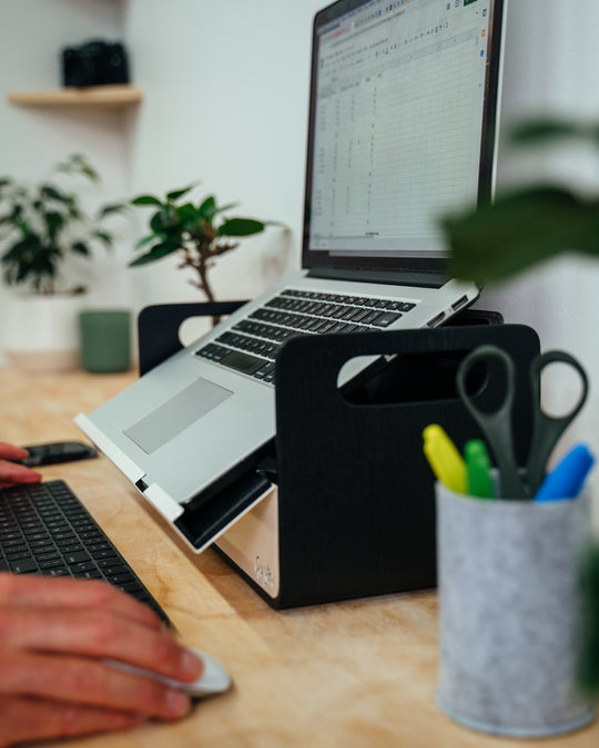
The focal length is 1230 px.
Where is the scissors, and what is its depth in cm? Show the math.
Pixel: (504, 418)
Edges: (504, 350), (527, 497)
Size in the image = √((527 − 504)² + (497 − 350)²) = 149 px
Real size ≈ 8.4 cm
Distance from the camera = focal length × real size / size in the image = 1230 × 8.4 / 149 = 69.3 cm
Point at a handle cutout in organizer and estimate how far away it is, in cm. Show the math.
Pixel: (412, 379)
Edges: (339, 388), (487, 371)
Size in the image = √((487 − 339)² + (388 − 371)²) = 149 px
Real size ≈ 11.9 cm
Distance from the camera = focal length × real size / size in the image = 1230 × 11.9 / 149 = 98.2 cm
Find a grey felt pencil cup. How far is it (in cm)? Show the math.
Pixel: (509, 614)
Edges: (505, 501), (516, 736)
Size in the image = √((516 − 505)² + (736 − 501)²) = 235 px
Real size ≈ 12.6 cm
Distance from the camera = focal length × real size / size in the image = 1230 × 12.6 / 235 = 65.9 cm
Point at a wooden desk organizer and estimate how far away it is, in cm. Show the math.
Pixel: (355, 452)
Edges: (249, 582), (475, 313)
Size in the image = √((475 − 249)² + (582 − 313)²) = 351 px
Real size ≈ 23.5 cm
Distance from the camera = focal length × real size / size in the image = 1230 × 23.5 / 351 = 82.4 cm
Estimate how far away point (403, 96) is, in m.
1.021
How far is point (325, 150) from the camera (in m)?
1.177
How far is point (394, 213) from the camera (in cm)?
103.2
